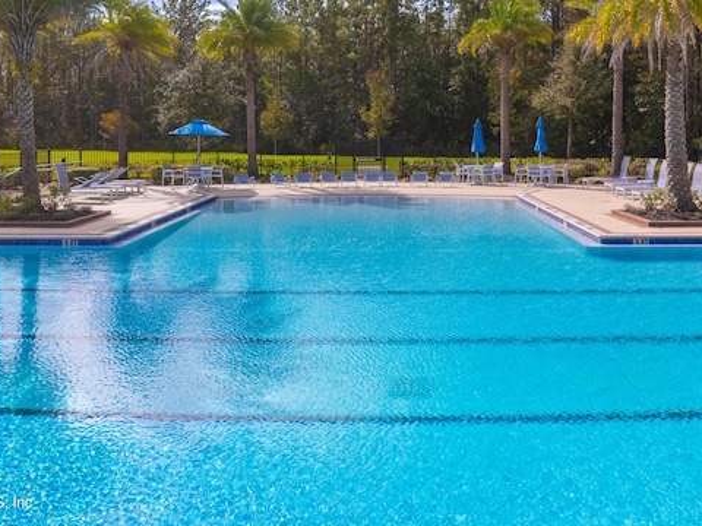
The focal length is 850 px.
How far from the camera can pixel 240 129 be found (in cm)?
5437

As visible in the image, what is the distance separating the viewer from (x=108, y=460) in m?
5.43

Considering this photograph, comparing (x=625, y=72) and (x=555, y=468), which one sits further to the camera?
(x=625, y=72)

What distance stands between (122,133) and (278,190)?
25.2 feet

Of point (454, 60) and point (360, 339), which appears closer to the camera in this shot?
point (360, 339)

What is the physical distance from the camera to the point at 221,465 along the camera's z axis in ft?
17.7

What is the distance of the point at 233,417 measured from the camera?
6.26 meters

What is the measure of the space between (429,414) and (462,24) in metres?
48.9

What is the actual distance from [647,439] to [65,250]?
37.3 feet

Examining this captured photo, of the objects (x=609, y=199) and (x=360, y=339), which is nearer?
(x=360, y=339)

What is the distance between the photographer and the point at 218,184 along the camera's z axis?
102ft

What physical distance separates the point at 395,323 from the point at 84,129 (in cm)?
6206

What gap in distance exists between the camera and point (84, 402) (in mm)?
6623

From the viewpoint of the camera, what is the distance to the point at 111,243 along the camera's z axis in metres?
15.1

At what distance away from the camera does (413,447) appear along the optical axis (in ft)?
18.6

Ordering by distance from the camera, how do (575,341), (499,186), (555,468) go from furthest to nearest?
(499,186)
(575,341)
(555,468)

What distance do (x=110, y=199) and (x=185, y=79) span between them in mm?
27733

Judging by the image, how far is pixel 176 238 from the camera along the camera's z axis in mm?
16539

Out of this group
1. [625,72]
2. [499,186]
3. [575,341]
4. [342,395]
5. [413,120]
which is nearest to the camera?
[342,395]

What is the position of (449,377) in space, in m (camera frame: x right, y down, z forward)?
(0.84, 0.98, 7.24)

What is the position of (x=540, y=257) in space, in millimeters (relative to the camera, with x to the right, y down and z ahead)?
(3068, -83, 13727)

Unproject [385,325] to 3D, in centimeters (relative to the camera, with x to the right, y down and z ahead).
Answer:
(37, 67, 912)

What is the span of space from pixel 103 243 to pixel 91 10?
5625mm
